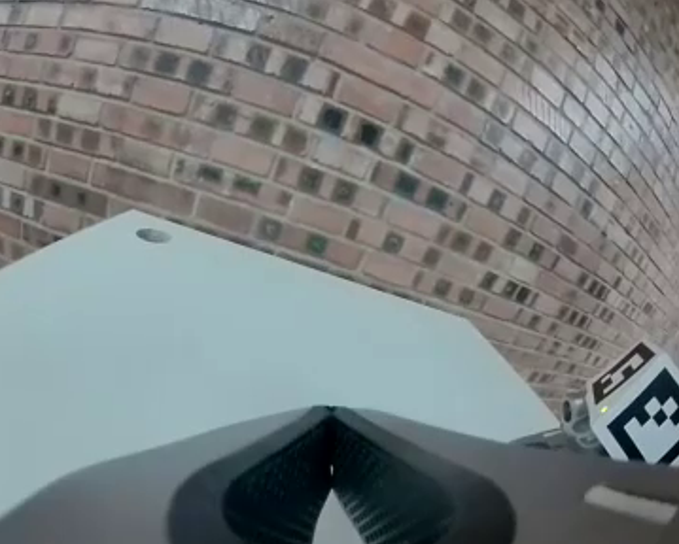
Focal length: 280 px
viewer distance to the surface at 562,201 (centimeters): 62.8
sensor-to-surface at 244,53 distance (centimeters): 41.7
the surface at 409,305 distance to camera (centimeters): 62.4
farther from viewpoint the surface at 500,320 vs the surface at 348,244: surface at 500,320
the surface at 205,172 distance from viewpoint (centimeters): 48.9
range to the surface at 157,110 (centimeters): 42.8
